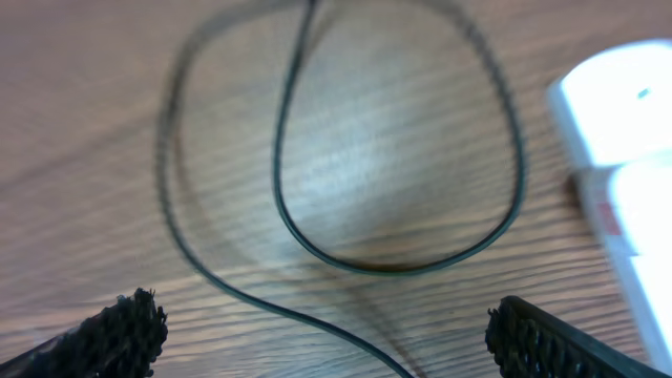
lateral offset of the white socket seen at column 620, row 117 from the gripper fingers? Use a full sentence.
Lining my fingers up with the white socket seen at column 620, row 117 takes a sideways move of 15.8 cm right.
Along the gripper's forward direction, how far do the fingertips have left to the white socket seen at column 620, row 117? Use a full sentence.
For the fingertips to be even with the white socket seen at column 620, row 117, the arm must advance 11.5 cm.
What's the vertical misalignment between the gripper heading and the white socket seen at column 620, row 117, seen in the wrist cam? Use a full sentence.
Aligning the fingers with the white socket seen at column 620, row 117, as seen in the wrist camera, takes a vertical move of 2.9 cm up.
